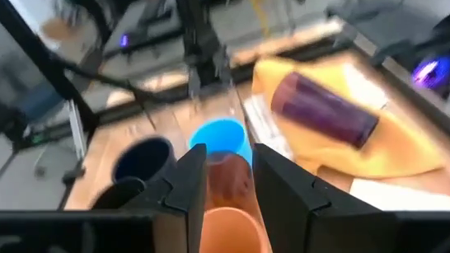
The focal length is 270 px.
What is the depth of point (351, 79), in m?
0.542
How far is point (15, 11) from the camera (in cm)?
56.9
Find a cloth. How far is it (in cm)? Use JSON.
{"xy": [400, 152], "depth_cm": 40.2}
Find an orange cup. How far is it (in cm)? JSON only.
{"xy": [232, 234], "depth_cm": 25.6}
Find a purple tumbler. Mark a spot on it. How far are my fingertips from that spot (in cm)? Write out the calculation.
Where the fingertips would meet: at (232, 153), depth ≈ 10.9 cm
Purple tumbler: at (304, 102), depth ≈ 45.8 cm
Ahead = object depth − fingertip depth = 45.8 − 10.9 = 34.9 cm
Right of the fingertips ≈ 15.8 cm
Down from the fingertips ≈ -2.8 cm
Distance = √(ahead² + right² + down²) = √(34.9² + 15.8² + (-2.8)²) = 38.4 cm
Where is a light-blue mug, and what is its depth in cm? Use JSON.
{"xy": [222, 133], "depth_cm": 40.4}
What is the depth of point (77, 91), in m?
0.701
